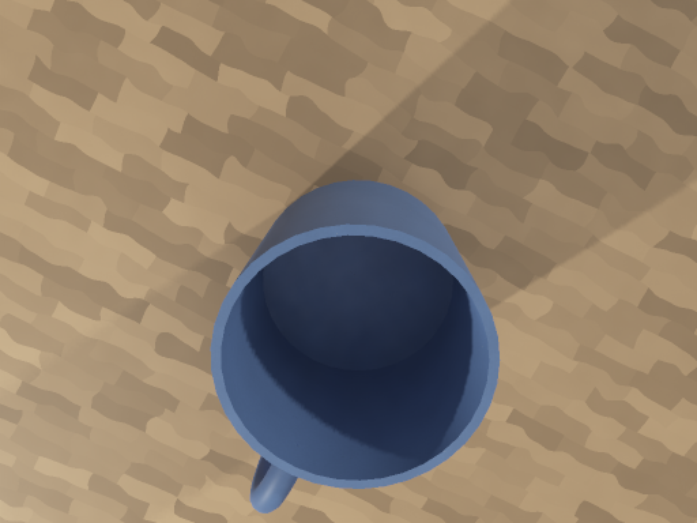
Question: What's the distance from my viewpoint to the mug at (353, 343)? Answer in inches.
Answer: 9.8

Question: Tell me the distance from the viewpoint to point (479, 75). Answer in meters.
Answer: 0.223

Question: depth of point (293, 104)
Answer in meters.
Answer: 0.228

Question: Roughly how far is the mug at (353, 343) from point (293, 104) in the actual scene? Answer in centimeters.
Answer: 9.8

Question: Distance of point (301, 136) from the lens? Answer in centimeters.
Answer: 23.1

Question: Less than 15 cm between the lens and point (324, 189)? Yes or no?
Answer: No

